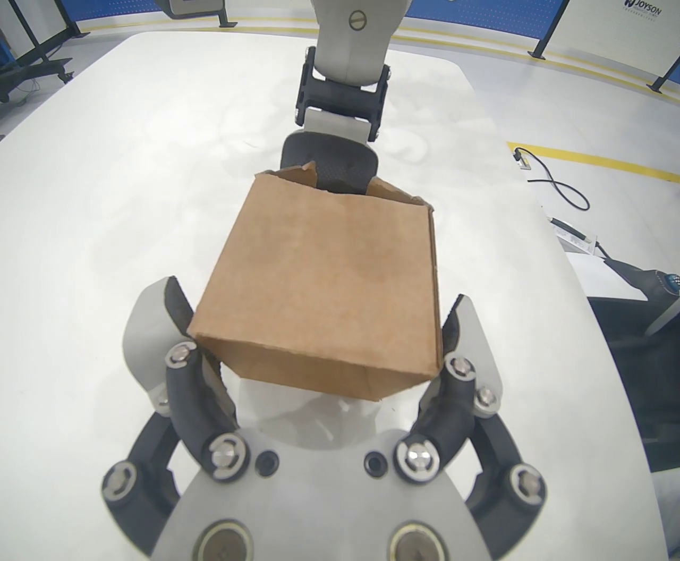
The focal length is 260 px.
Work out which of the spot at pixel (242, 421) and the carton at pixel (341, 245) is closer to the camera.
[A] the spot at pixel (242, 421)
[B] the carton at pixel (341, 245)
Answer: [B] the carton at pixel (341, 245)
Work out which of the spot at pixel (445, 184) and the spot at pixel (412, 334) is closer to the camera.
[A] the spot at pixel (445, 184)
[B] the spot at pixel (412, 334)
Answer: [B] the spot at pixel (412, 334)
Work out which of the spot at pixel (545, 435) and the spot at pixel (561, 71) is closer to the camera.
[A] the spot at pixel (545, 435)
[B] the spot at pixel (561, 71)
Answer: [A] the spot at pixel (545, 435)
